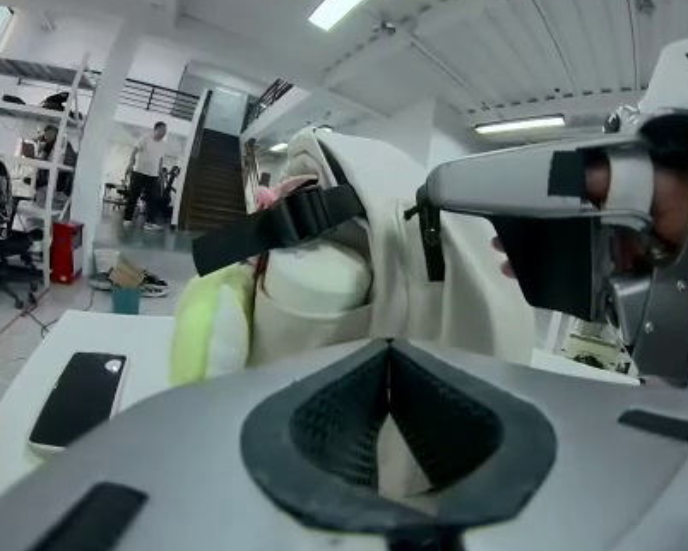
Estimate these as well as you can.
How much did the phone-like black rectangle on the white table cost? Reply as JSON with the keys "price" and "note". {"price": null, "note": "The photo can't show what it cost."}
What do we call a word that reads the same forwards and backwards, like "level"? A word that reads the same in both directions is called a palindrome.
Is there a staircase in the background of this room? Yes, there is.
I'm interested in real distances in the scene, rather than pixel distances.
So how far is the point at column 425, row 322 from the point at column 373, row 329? About 3.3 cm
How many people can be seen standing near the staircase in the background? Just one person.
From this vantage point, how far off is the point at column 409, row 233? About 16.6 cm
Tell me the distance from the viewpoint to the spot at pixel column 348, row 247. About 16.9 cm
